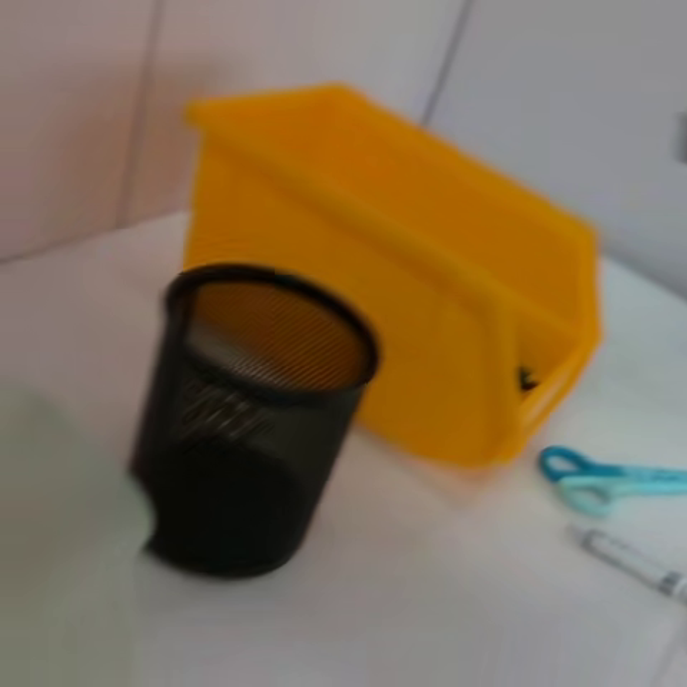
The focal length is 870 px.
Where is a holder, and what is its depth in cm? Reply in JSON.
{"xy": [251, 415], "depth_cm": 30.3}
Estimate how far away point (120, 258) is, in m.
0.504
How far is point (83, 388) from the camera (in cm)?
40.7
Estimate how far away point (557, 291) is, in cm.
50.7
